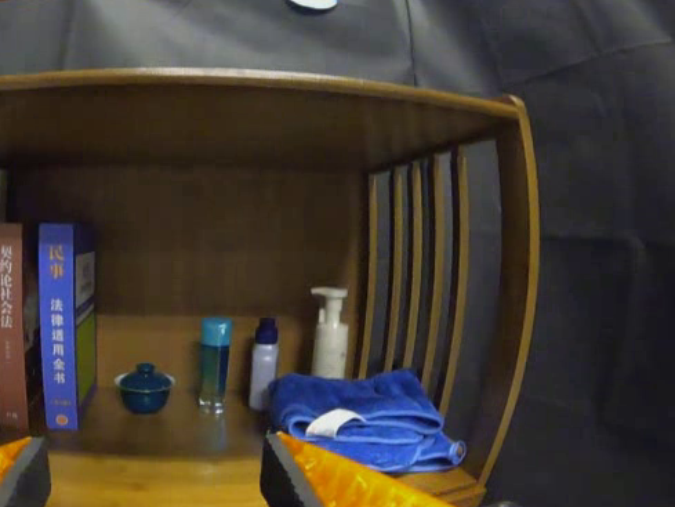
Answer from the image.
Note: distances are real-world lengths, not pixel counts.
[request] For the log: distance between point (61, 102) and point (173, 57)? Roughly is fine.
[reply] 30 inches
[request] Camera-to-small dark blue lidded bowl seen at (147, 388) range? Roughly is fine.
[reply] 20 inches
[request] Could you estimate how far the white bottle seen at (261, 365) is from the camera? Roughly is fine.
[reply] 23 inches
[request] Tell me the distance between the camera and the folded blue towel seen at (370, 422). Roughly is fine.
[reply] 17 inches
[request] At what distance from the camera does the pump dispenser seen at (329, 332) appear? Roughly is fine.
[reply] 24 inches
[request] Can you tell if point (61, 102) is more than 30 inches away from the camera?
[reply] no
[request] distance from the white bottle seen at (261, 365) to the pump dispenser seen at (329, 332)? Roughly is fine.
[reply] 4 inches
